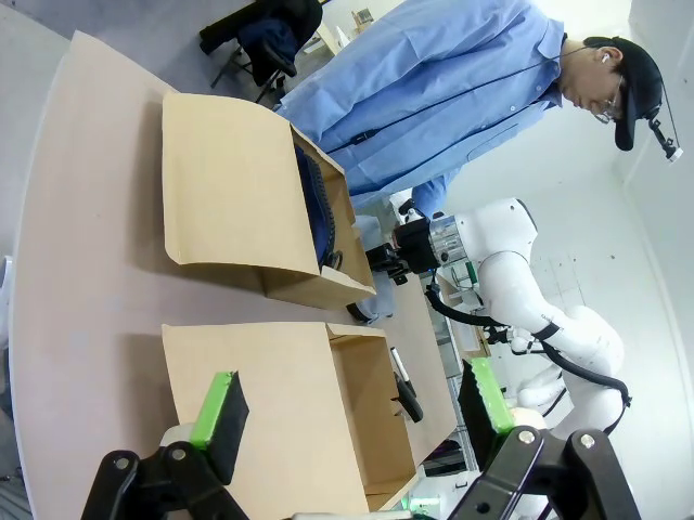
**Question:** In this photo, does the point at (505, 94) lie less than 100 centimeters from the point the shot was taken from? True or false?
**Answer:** true

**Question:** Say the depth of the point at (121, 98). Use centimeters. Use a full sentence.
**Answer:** From the viewpoint of this photo, the point at (121, 98) is 36.0 centimeters away.

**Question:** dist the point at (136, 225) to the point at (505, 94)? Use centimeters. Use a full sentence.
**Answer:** A straight line from the point at (136, 225) to the point at (505, 94) would be 71.8 centimeters long.

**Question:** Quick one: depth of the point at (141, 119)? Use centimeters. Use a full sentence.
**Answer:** In camera coordinates, the point at (141, 119) has a depth of 38.3 centimeters.

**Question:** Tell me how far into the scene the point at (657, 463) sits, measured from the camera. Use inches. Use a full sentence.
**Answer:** Looking through the camera, the point at (657, 463) is about 84.9 inches away.

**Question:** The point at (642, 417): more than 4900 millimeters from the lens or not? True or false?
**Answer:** false

